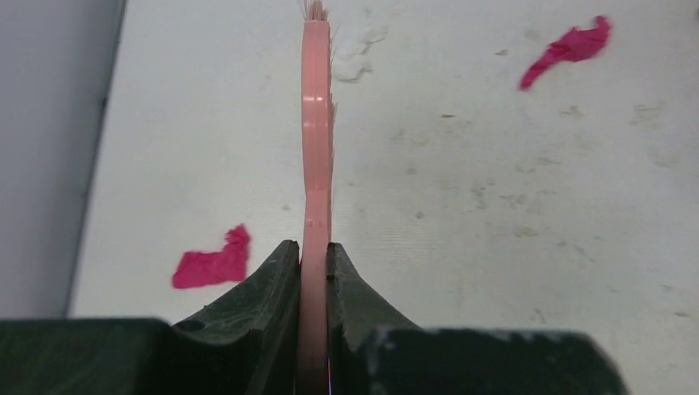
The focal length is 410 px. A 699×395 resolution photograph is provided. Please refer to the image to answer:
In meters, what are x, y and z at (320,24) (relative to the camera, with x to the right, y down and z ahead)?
(-0.011, -0.066, 0.157)

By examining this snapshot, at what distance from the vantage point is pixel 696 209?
1.289ft

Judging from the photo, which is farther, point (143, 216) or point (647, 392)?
point (143, 216)

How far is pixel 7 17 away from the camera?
1.262 feet

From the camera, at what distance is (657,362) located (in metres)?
0.37

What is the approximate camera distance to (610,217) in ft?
1.30

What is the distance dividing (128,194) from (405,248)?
12.29 inches

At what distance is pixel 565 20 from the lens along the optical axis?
0.45m

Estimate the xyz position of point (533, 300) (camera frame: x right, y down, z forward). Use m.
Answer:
(0.172, 0.096, 0.387)

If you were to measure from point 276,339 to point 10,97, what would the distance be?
1.537 feet

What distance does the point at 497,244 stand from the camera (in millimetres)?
401

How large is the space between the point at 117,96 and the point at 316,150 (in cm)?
43.5

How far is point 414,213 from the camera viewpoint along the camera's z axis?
16.29 inches

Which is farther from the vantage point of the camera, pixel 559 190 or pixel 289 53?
pixel 289 53

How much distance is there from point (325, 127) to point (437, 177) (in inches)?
11.51

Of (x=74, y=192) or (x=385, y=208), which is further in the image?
(x=74, y=192)

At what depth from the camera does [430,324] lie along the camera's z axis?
0.39 m
